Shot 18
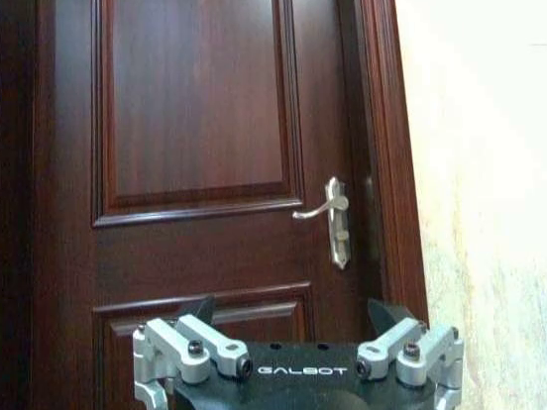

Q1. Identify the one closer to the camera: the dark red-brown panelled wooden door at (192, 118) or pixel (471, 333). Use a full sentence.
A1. Comparing how far the dark red-brown panelled wooden door at (192, 118) and pixel (471, 333) are from the camera, the nearer is pixel (471, 333).

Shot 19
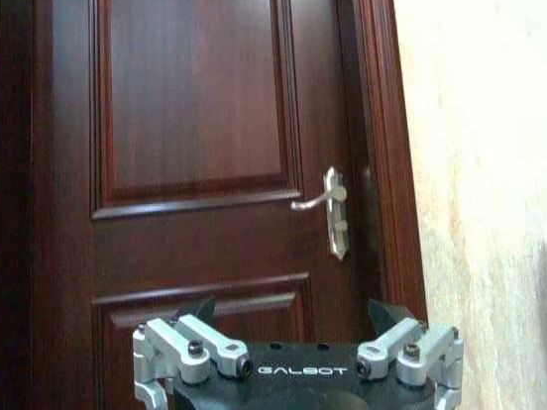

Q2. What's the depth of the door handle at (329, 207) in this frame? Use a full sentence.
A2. The door handle at (329, 207) has a depth from the camera of 69.5 centimetres.

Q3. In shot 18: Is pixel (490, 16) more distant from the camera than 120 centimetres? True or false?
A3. False

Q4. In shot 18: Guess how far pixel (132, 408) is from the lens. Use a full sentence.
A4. Judging by eye, pixel (132, 408) is 64.5 centimetres from the camera.

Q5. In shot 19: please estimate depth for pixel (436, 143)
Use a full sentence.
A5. The z-distance from the camera to pixel (436, 143) is 63.4 centimetres.

